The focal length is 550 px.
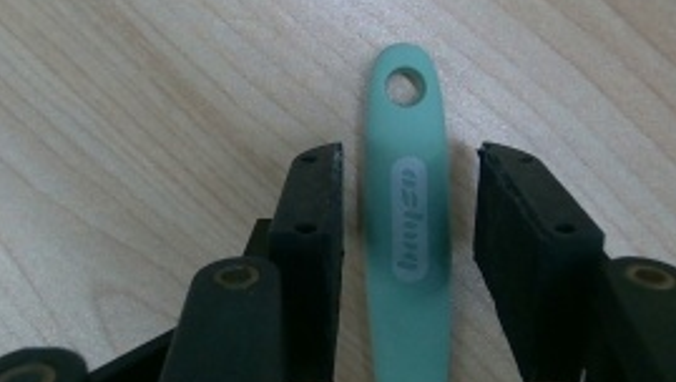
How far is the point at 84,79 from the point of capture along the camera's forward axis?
4.41 inches

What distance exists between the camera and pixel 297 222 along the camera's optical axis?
73 millimetres

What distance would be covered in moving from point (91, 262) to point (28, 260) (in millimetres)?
13

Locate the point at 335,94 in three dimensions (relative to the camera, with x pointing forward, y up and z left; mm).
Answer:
(113, 20, 0)

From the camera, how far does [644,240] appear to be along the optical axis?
0.117m

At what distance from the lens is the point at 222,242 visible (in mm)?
116

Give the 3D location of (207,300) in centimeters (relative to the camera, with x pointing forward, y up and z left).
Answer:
(6.5, -1.3, 1.5)

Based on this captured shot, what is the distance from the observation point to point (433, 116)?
10.8cm

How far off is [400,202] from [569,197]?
0.038 meters

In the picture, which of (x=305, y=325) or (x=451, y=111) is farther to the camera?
(x=451, y=111)

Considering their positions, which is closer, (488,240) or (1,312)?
(488,240)

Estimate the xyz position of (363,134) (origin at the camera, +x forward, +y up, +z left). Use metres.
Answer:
(0.114, 0.012, -0.005)

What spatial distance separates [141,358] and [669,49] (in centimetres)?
11.6

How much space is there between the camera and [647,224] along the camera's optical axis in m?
0.117

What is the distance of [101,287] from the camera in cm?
11.7

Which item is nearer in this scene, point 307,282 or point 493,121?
point 307,282

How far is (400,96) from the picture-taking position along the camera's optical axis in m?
0.112

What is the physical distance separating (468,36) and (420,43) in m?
0.010

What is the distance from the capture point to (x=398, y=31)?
0.111 m

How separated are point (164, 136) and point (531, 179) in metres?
0.073

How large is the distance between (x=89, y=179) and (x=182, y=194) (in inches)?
0.75
